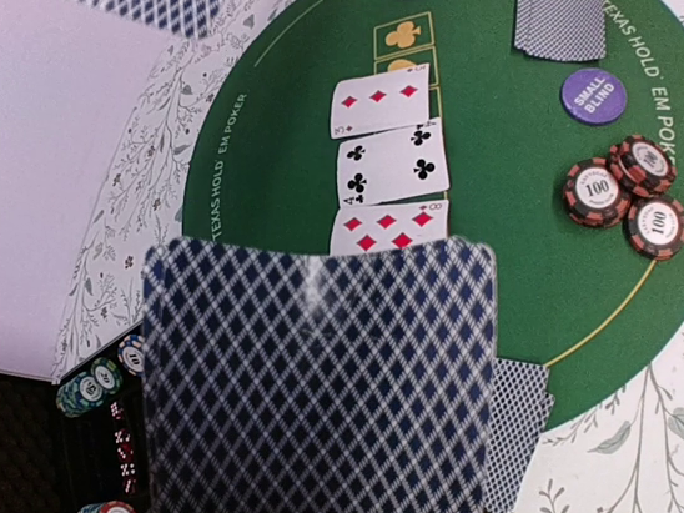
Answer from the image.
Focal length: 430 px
i need the depth for point (609, 512)
178mm
Give the depth of point (43, 367) relative to the camera.
474mm
What's the range from the camera to point (367, 363)?
65mm
How far is point (428, 29) from where the picture was taken?
328mm
Depth check: which is nearer the camera, point (634, 417) or point (129, 144)?
point (634, 417)
the depth at point (674, 224)?
197mm
How long would a straight line from point (609, 512) to point (674, 224) be?
168mm
